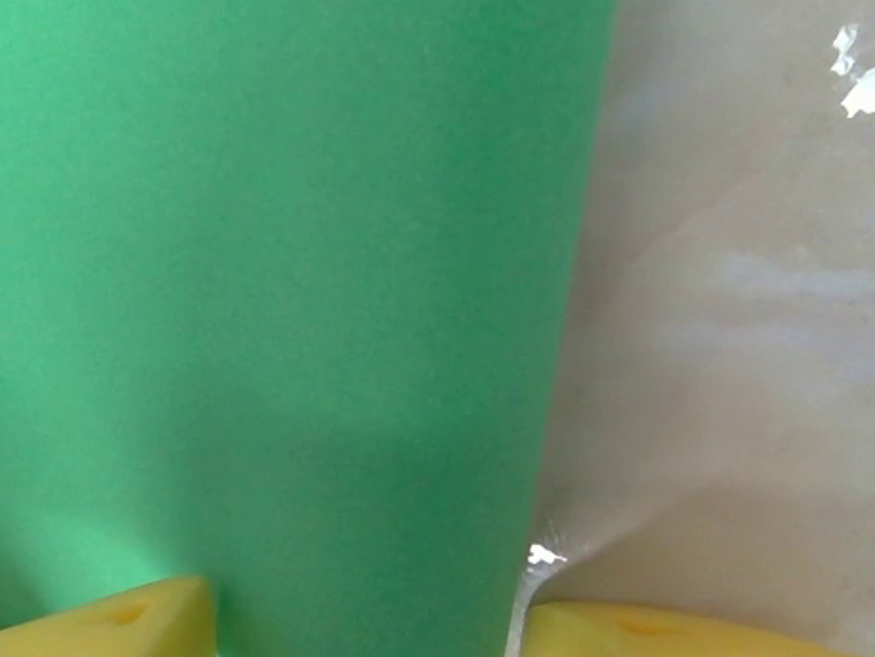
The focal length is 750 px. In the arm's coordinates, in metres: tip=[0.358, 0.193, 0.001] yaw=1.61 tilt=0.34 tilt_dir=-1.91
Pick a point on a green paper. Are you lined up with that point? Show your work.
Green paper: pixel (238, 130)
Where the gripper would land: (389, 611)
Gap right in the picture ≈ -0.009 m
Gap up in the picture ≈ 0.059 m
Picture right, in the arm's axes = (cos(yaw), sin(yaw)) = (cos(1.61), sin(1.61)) = (-0.039, 0.999)
Picture up, in the arm's axes = (-sin(yaw), cos(yaw)) = (-0.999, -0.039)
Move = gap right × picture right + gap up × picture up = -0.009 × (-0.039, 0.999) + 0.059 × (-0.999, -0.039) = (-0.059, -0.011) m
Target = tip + move = (0.358, 0.193) + (-0.059, -0.011) = (0.299, 0.182) m
Length of the move = √((-0.059)² + (-0.011)²) = 0.060 m
Lined up (within 0.02 m)? 0.060 ≥ 0.02, so no
